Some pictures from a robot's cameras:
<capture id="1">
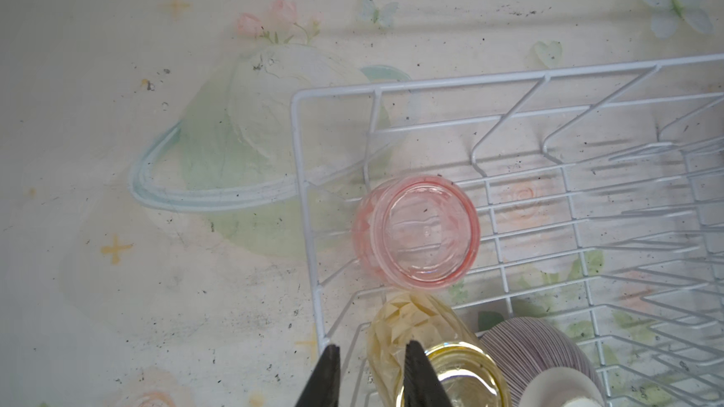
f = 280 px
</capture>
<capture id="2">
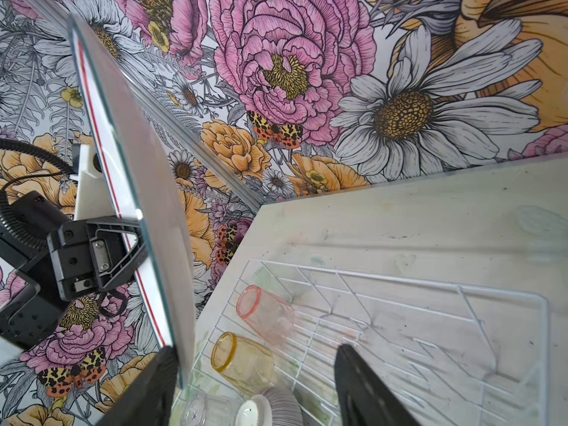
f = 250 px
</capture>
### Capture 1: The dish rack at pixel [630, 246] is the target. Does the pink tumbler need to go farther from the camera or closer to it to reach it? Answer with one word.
farther

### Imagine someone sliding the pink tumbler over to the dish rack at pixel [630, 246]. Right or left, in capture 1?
right

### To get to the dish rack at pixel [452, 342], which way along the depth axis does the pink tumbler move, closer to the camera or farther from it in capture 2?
closer

